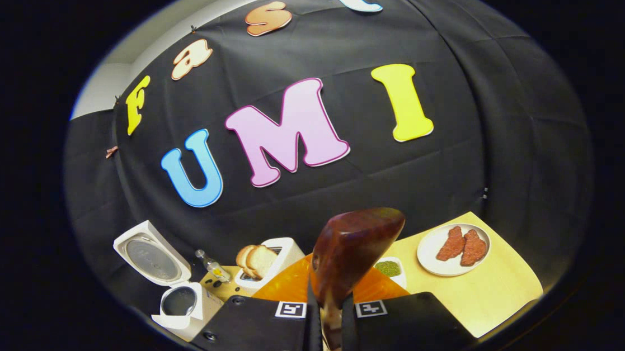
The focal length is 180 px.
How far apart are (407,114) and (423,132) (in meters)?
0.089

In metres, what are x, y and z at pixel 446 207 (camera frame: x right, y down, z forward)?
(0.535, 0.148, 0.562)

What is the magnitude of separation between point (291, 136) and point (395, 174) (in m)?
0.367

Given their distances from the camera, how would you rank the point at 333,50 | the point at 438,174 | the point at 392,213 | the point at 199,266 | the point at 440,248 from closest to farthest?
the point at 392,213 → the point at 440,248 → the point at 333,50 → the point at 438,174 → the point at 199,266

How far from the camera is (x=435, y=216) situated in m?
0.575

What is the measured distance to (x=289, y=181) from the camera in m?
0.587

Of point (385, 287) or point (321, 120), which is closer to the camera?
point (385, 287)

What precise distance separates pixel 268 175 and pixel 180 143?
42.6 cm

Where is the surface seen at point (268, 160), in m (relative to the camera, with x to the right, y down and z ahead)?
(-0.146, -0.057, 0.576)

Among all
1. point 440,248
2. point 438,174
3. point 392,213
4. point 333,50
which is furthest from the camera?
point 438,174

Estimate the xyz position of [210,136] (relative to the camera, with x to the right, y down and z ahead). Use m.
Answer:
(-0.375, -0.160, 0.561)

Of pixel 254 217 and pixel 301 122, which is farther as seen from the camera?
pixel 254 217

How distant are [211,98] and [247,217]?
529 millimetres

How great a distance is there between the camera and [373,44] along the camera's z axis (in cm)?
43.7

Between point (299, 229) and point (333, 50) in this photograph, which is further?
point (299, 229)

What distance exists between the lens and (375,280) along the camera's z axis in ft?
0.285

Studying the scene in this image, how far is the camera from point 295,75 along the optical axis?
19.46 inches

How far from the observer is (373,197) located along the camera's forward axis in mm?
574

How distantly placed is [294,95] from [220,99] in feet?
0.917

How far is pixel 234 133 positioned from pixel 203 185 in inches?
10.82

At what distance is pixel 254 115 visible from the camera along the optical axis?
1.756 ft

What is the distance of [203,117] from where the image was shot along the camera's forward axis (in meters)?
0.542

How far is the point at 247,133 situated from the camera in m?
0.553
